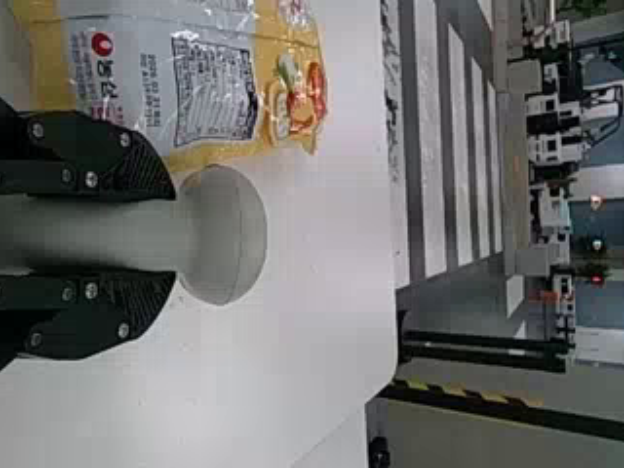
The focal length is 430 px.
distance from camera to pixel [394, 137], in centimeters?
266.6
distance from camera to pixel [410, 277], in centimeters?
281.3
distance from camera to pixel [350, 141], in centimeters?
51.0
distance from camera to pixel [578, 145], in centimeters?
852.4
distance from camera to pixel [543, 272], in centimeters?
584.7
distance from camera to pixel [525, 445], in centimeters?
192.0
